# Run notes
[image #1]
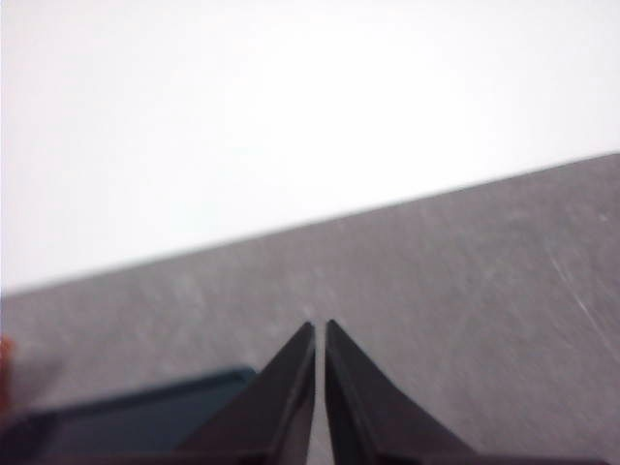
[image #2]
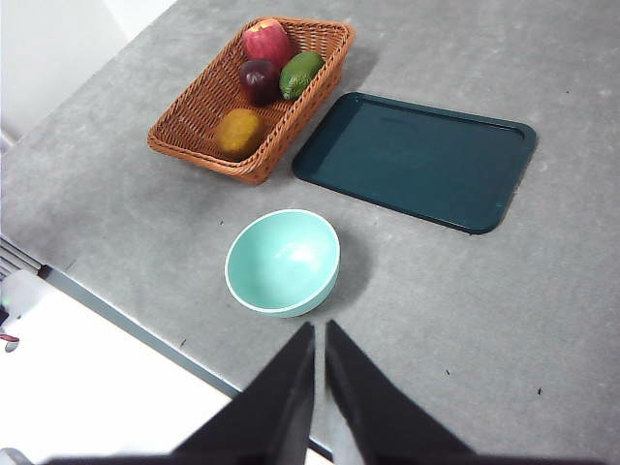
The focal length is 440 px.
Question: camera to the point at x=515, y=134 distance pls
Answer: 51.9cm

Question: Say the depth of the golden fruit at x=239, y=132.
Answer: 56.4cm

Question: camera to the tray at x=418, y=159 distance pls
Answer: 53.4cm

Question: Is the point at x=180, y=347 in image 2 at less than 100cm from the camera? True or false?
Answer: True

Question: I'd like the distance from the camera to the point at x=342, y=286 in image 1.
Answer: 54.6cm

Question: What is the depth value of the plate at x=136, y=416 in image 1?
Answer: 41.0cm

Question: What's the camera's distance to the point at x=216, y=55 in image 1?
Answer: 65.6cm

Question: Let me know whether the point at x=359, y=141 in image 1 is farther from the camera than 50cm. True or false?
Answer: True

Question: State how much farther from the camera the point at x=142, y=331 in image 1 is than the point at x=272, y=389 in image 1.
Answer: 46.9cm

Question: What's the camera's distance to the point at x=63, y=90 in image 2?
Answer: 135.5cm

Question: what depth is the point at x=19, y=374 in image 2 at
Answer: 50.0cm

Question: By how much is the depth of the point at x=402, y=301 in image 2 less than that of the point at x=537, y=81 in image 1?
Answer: 23.6cm

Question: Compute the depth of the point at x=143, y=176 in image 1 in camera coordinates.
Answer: 73.8cm

